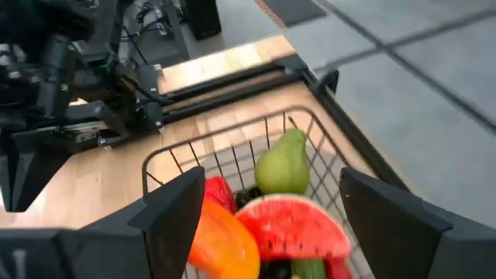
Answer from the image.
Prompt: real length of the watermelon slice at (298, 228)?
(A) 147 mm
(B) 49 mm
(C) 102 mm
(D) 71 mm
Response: C

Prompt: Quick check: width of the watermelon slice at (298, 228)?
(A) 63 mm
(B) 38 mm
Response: A

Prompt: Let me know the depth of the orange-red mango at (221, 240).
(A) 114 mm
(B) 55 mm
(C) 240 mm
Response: C

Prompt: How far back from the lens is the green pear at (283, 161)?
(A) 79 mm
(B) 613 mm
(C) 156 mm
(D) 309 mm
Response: D

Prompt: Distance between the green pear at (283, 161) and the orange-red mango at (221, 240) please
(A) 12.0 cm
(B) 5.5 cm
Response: A

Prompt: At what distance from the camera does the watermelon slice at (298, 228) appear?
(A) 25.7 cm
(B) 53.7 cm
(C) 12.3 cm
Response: A

